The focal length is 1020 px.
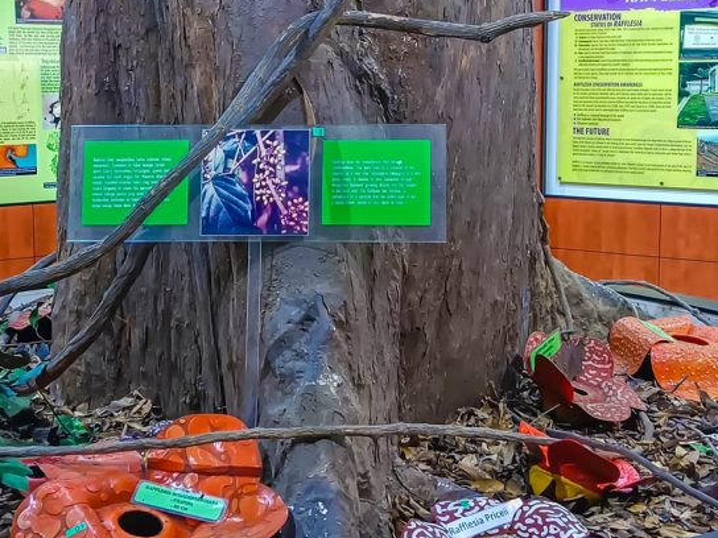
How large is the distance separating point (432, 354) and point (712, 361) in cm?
74

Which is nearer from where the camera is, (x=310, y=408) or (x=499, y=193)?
(x=310, y=408)

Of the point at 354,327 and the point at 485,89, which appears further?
the point at 485,89

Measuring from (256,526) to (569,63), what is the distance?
165 inches

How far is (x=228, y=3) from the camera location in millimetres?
1832

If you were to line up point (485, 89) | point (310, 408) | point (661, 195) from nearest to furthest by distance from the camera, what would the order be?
1. point (310, 408)
2. point (485, 89)
3. point (661, 195)

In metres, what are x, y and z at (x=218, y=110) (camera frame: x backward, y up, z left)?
(-1.85, 0.29, 0.26)

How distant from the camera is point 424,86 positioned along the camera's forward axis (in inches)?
77.8

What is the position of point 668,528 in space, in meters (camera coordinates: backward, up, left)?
(-1.73, -0.43, -0.51)

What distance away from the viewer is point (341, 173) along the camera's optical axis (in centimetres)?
171

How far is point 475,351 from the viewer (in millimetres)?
2201

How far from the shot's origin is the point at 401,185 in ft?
5.55

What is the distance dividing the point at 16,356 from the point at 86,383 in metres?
0.17

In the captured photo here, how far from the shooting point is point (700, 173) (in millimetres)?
4908

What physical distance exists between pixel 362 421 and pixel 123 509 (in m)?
0.44

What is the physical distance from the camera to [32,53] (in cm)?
486

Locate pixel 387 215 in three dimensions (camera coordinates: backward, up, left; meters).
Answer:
(-1.69, 0.09, -0.05)

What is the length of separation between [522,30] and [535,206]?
16.7 inches

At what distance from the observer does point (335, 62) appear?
183cm

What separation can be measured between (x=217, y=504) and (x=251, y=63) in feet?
2.56

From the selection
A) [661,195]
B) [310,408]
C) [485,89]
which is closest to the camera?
[310,408]

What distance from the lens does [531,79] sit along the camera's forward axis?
7.61 feet

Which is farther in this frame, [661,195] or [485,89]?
[661,195]
